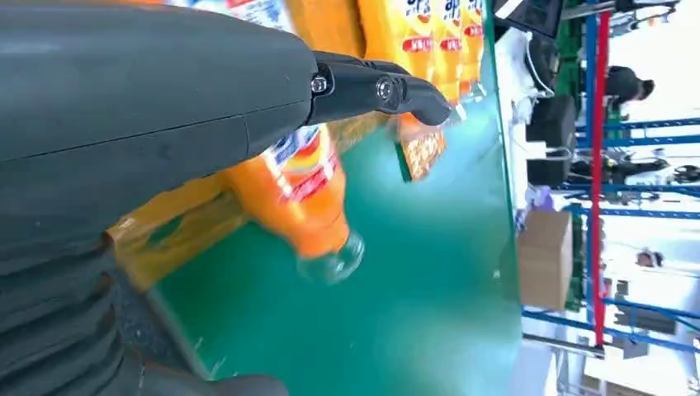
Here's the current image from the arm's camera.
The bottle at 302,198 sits 251 mm from the camera.
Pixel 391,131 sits 467 mm from the camera.
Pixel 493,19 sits 756 mm from the camera.
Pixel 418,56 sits 404 mm from the camera.
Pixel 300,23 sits 330 mm from the camera.
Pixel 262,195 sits 240 mm from the camera.
